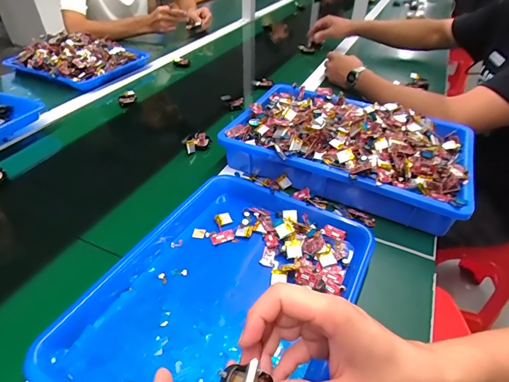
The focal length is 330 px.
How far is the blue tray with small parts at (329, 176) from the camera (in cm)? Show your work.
Edges: (225, 126), (475, 208)
Physical size ≈ 44.2 cm
Size in the image = √((475 − 225)² + (208 − 126)²) = 263 px
Distance from the camera = focal length × physical size ÷ size in the image = 330 × 44.2 ÷ 263 = 55.5 cm
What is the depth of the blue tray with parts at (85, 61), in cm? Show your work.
Edges: (3, 63), (149, 55)
Physical size ≈ 37.5 cm
Size in the image = √((149 − 3)² + (63 − 55)²) = 146 px
Distance from the camera = focal length × physical size ÷ size in the image = 330 × 37.5 ÷ 146 = 84.8 cm
